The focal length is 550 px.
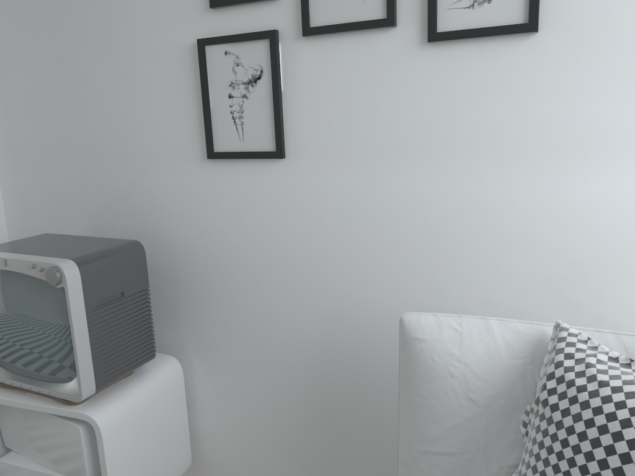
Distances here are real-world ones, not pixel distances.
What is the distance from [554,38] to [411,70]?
0.29 metres

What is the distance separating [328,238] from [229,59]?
519 mm

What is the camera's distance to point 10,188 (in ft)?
6.15

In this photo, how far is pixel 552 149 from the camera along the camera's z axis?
112 centimetres

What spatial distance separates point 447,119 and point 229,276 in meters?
0.73

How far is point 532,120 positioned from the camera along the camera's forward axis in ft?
3.68

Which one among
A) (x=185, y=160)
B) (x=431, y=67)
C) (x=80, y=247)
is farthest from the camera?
(x=185, y=160)

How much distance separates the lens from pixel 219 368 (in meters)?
1.63

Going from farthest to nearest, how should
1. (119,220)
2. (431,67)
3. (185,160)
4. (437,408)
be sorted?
(119,220)
(185,160)
(431,67)
(437,408)

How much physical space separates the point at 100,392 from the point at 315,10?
1.09 m

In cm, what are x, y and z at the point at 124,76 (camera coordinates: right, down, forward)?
(-55, -46, 156)

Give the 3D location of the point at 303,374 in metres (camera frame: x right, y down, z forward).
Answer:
(-0.04, 0.37, 1.50)

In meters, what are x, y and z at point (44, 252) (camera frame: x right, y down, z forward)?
(-0.68, 0.04, 1.38)

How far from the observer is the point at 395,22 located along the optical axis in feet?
3.91

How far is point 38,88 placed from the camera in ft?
5.63

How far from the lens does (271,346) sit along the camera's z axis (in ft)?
5.02

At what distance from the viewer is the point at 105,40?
156 centimetres

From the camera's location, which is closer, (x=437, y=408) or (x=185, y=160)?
(x=437, y=408)

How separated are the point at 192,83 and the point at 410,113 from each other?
60 cm

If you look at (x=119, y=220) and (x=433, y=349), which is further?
(x=119, y=220)

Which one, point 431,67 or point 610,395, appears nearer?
point 610,395

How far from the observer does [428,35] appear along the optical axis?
1.16 meters

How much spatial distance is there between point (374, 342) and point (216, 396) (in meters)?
0.57
